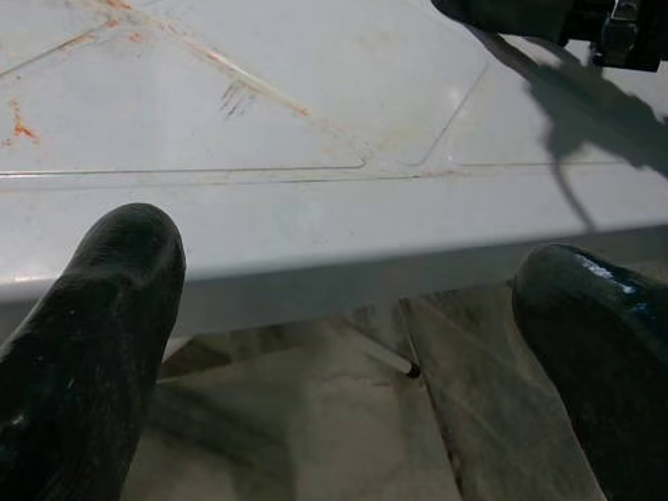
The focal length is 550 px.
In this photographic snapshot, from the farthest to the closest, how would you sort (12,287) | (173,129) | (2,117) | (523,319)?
(173,129)
(2,117)
(12,287)
(523,319)

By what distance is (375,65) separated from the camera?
0.757ft

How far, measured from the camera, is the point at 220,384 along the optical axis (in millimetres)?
867

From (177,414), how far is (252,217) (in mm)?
750

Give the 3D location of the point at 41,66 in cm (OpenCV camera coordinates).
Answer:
(-9.2, -5.8, 16.4)

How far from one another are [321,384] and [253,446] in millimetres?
146

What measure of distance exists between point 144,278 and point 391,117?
15.7cm

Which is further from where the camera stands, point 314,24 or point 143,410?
point 314,24

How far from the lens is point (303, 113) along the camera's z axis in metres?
0.20

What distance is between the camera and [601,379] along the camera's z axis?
0.262 feet

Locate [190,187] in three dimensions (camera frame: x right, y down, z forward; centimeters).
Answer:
(-4.4, -1.9, 16.3)

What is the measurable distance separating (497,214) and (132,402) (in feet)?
0.55

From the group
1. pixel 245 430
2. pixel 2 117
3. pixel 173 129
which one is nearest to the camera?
pixel 2 117

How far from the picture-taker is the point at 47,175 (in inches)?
5.75

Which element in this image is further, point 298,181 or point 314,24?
point 314,24

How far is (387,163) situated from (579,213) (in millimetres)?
88

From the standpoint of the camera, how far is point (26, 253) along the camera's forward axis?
131 millimetres

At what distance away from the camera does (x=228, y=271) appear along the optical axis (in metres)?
0.15

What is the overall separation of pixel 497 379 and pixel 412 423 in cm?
21.2

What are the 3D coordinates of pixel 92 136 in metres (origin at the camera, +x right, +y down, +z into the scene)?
(-0.073, -0.034, 0.158)

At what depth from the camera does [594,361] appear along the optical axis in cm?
8.1

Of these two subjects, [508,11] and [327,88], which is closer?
[327,88]

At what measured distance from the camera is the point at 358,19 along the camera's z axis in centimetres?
24.4
